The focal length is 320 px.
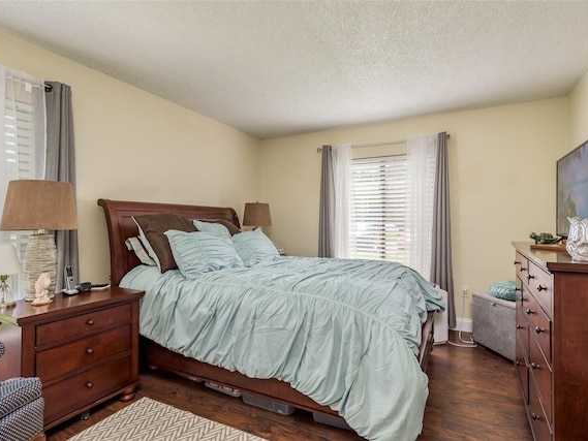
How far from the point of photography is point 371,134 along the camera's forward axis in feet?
13.7

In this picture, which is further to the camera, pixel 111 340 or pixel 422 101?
pixel 422 101

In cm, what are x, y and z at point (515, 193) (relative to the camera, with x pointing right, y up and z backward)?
(246, 30, -344)

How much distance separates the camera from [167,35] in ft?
7.32

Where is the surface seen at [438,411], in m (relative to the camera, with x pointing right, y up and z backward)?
(0.95, -1.25, -2.05)

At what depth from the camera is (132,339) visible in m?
2.28

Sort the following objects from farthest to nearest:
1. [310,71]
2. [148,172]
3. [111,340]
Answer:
[148,172] > [310,71] > [111,340]

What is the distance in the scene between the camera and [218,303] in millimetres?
2151

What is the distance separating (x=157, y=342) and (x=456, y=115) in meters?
3.87

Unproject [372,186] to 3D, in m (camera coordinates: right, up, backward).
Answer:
(1.06, 0.46, -4.20)

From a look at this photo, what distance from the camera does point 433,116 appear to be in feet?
12.4

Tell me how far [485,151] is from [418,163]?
728mm

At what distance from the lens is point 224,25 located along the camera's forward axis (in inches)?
82.9

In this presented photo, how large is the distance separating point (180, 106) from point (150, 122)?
1.57 ft

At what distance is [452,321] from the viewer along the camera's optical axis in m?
3.61

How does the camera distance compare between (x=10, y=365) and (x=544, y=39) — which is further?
(x=544, y=39)

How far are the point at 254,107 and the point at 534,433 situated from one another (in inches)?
141

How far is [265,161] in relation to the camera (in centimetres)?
503

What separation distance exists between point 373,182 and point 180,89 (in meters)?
2.55

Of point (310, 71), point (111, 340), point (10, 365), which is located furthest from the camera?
point (310, 71)

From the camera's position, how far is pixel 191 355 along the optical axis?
2196 millimetres

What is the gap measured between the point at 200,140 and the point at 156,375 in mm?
2597

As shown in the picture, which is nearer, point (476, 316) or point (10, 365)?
point (10, 365)
